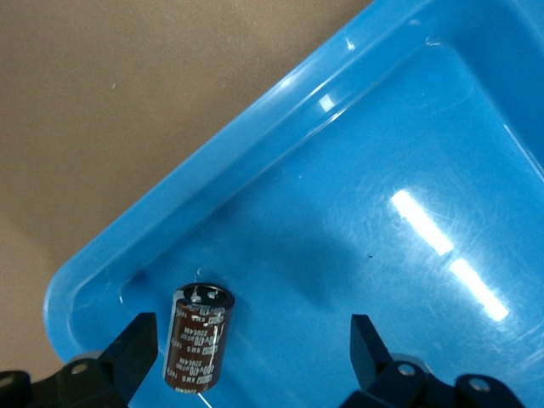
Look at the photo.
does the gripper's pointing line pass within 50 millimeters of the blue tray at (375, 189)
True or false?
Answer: false
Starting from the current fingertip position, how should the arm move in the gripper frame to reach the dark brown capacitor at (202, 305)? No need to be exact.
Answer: The fingertips need to go 24 millimeters left, 17 millimeters up and 8 millimeters back.
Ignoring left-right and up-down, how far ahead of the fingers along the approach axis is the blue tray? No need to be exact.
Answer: Roughly 5 millimeters ahead of the tips.
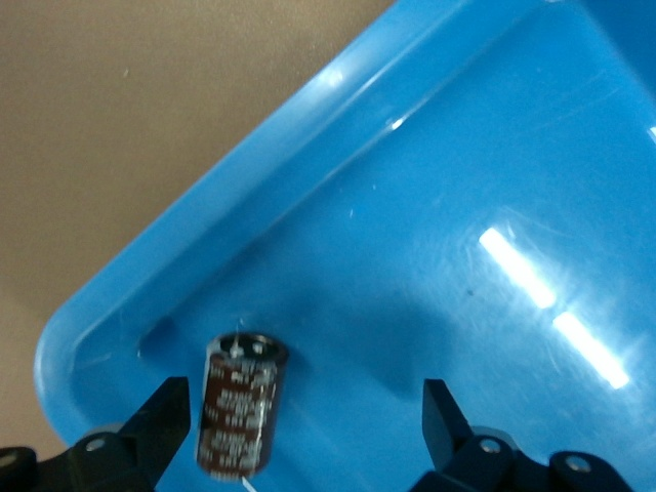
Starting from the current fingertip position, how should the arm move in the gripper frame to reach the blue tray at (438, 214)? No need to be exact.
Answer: The fingertips need to go 50 millimeters right, 77 millimeters up and 10 millimeters back.
